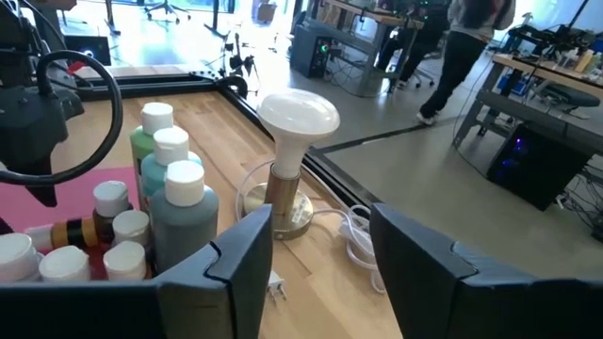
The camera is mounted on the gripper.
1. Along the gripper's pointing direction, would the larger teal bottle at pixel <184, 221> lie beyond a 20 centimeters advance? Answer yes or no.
No
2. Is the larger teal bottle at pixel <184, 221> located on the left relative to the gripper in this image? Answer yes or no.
Yes
